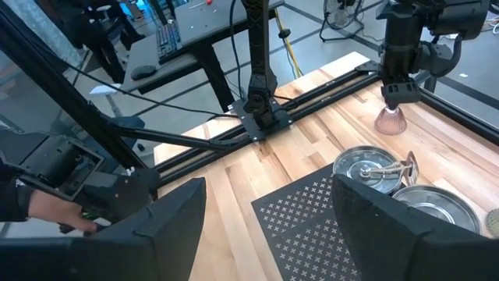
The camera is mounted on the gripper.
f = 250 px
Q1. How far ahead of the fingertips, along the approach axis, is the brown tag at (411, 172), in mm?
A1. 163

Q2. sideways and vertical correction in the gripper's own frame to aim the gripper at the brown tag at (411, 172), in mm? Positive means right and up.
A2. +178, -79

